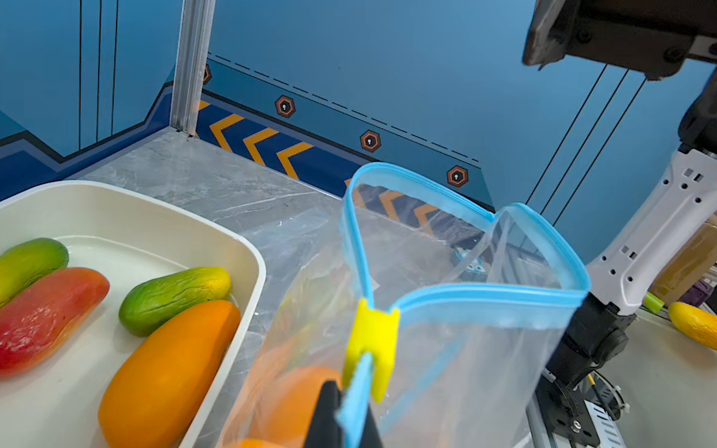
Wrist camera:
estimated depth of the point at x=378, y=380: 7.1 centimeters
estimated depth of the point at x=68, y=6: 47.2 centimeters
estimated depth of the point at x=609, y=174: 78.1 centimeters
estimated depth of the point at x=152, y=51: 67.1 centimeters
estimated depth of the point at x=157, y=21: 65.0 centimeters
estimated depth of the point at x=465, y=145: 79.1 centimeters
